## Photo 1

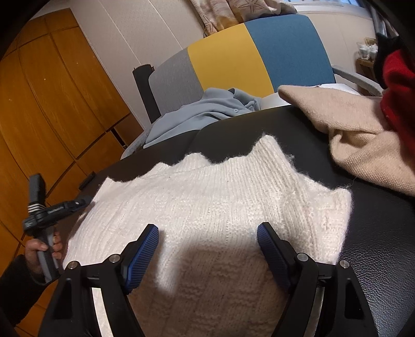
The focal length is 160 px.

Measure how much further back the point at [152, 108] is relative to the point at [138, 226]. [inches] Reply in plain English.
The depth of the point at [152, 108] minus the depth of the point at [138, 226] comes out to 36.3 in.
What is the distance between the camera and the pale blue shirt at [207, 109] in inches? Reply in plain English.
The pale blue shirt at [207, 109] is at a depth of 26.6 in.
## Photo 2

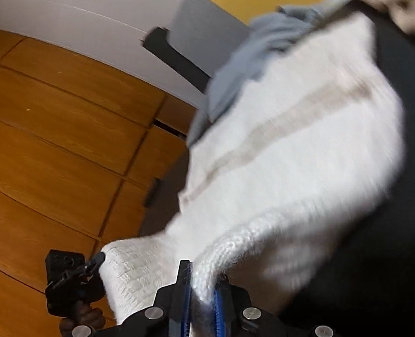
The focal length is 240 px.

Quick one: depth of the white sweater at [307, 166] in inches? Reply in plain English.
The distance from the camera to the white sweater at [307, 166] comes out to 7.7 in.
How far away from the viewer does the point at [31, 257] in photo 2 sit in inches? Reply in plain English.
The point at [31, 257] in photo 2 is at a depth of 34.2 in.
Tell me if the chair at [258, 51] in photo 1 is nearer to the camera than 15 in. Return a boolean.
false
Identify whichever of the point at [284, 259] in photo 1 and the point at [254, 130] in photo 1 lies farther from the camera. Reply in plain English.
Between the point at [284, 259] in photo 1 and the point at [254, 130] in photo 1, the greater distance from the camera belongs to the point at [254, 130] in photo 1.
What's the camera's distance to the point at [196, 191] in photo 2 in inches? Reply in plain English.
The depth at the point at [196, 191] in photo 2 is 16.8 in.
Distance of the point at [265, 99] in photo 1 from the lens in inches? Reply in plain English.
The point at [265, 99] in photo 1 appears at a camera distance of 25.5 in.
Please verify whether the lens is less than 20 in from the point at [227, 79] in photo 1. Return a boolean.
false
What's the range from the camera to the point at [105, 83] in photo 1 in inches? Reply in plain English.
From where the picture was taken, the point at [105, 83] in photo 1 is about 42.0 in away.
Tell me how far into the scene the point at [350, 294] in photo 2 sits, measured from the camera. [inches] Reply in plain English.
The z-distance from the camera to the point at [350, 294] in photo 2 is 4.4 in.
